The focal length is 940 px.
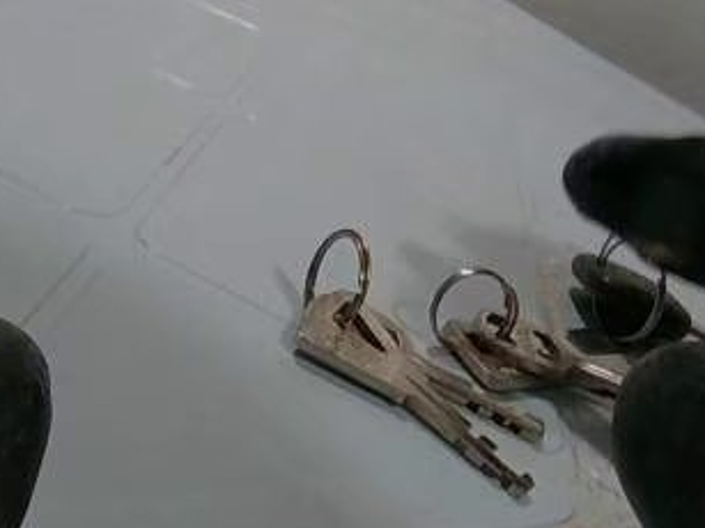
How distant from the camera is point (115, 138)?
0.816ft

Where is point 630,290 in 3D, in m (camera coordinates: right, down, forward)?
(0.076, 0.007, 0.263)

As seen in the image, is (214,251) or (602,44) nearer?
(214,251)

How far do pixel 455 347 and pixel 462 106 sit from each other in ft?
0.750

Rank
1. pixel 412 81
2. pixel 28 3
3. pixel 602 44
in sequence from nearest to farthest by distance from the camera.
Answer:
pixel 28 3 < pixel 412 81 < pixel 602 44

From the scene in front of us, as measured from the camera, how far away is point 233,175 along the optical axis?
0.842ft

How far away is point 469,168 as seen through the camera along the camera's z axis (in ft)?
1.128

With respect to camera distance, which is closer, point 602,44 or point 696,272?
point 696,272

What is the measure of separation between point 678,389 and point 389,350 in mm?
105

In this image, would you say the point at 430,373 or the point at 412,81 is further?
the point at 412,81

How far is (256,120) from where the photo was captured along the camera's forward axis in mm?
304

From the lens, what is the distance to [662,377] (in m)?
0.100

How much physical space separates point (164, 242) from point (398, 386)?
63 millimetres

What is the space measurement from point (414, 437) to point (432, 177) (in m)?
0.150

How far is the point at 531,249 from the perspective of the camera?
0.293 meters

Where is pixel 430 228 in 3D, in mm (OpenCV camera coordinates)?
(23, -10, 276)

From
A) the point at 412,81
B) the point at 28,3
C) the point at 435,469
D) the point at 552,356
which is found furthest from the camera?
the point at 412,81

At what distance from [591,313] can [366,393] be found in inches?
4.00

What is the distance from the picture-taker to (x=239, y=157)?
0.271 metres

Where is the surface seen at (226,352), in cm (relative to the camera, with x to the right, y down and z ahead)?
(-2.5, 1.7, 18.2)

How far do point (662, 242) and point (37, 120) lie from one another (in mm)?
164

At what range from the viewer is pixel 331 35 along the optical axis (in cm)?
45.9

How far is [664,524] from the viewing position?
0.316 ft
